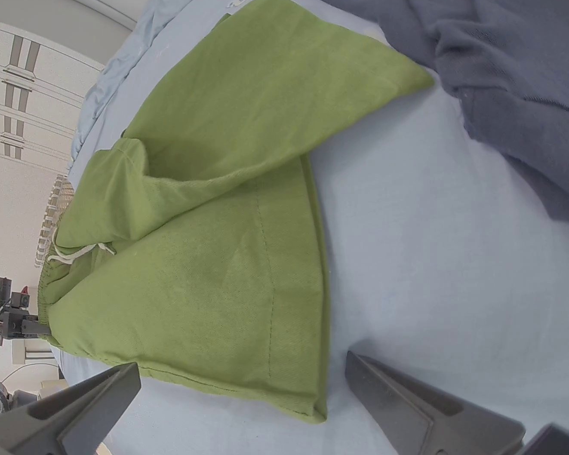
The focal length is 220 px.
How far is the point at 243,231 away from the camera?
0.100m

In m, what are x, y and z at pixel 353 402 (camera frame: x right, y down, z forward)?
(0.029, 0.064, 0.069)

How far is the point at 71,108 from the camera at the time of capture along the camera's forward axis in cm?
103.1

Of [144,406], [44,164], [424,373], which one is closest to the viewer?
[424,373]

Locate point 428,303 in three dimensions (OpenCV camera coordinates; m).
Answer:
(0.050, 0.024, 0.069)

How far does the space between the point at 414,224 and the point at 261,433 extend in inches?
4.40

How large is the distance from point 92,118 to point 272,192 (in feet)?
3.471

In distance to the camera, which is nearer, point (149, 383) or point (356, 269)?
point (356, 269)

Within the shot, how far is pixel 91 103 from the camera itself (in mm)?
648

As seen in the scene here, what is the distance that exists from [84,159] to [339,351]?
94.5 centimetres

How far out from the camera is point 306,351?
7.9 centimetres

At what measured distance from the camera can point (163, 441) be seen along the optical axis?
0.102 metres

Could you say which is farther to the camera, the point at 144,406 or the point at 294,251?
the point at 144,406

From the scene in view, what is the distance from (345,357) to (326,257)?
0.040 metres

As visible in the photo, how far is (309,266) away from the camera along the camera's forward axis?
0.294 feet

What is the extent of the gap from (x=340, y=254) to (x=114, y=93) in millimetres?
908

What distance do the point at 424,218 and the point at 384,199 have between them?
0.017m

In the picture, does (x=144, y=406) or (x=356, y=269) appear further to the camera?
(x=144, y=406)

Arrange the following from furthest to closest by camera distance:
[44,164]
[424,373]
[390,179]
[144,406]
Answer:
[44,164] → [144,406] → [390,179] → [424,373]

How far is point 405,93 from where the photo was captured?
0.298 ft

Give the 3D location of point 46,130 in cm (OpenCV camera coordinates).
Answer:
(-180.3, -87.3, 107.5)

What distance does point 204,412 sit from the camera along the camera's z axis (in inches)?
3.77

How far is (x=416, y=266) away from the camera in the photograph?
0.075 metres
